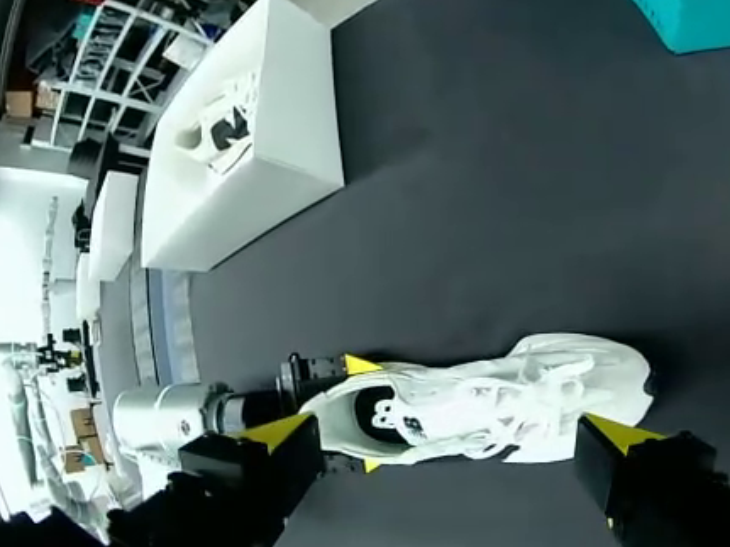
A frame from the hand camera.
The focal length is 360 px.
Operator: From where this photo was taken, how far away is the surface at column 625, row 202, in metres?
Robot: 0.238 metres
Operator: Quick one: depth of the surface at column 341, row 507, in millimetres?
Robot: 424 millimetres
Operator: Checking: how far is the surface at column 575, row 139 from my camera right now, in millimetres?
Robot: 267 millimetres
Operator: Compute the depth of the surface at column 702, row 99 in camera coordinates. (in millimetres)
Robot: 184 millimetres
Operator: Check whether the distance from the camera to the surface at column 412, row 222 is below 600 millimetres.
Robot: Yes
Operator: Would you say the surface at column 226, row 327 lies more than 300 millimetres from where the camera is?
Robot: Yes
